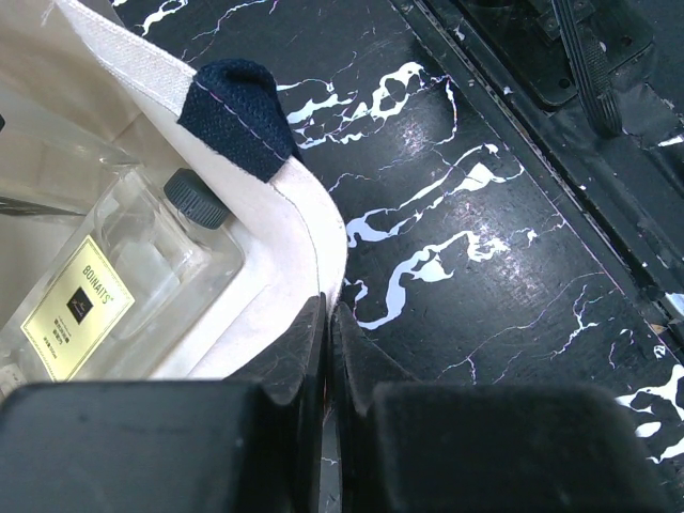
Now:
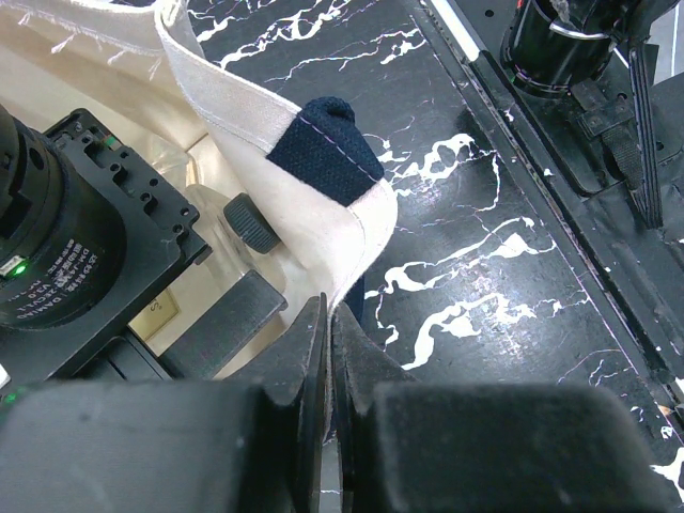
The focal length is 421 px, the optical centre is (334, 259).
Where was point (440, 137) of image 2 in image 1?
[387, 70]
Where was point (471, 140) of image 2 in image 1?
[420, 68]
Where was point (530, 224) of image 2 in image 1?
[494, 151]
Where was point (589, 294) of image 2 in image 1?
[565, 217]
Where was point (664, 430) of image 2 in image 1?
[657, 349]
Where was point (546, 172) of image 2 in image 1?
[506, 91]
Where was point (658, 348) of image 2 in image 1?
[645, 265]
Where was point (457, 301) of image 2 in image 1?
[425, 245]
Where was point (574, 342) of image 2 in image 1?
[554, 271]
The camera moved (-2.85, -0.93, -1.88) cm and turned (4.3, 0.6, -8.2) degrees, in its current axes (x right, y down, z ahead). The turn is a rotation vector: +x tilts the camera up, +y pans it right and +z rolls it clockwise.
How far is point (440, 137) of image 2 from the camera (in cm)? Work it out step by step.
In image 1: (387, 70)
Lens distortion: small
With the camera's turn undone = (387, 70) rotated by (-4.3, -0.6, 8.2) degrees = (404, 116)
Parallax in x = 404 - 440 = -36 px
Pixels from centre = 404 - 334 = 70 px
Depth = (focal length · move right - pixels from centre · move ahead) / parallax = (421 · (-2.85) - 70 · (-1.88)) / (-36) = (-1199.85 - (-131.6)) / (-36) = -1068.25 / (-36) = 29.7 cm
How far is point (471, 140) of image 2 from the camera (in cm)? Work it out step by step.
In image 1: (420, 68)
Lens distortion: small
With the camera's turn undone = (420, 68) rotated by (-4.3, -0.6, 8.2) degrees = (436, 118)
Parallax in x = 436 - 471 = -35 px
Pixels from centre = 436 - 334 = 102 px
Depth = (focal length · move right - pixels from centre · move ahead) / parallax = (421 · (-2.85) - 102 · (-1.88)) / (-35) = (-1199.85 - (-191.76)) / (-35) = -1008.09 / (-35) = 28.8 cm
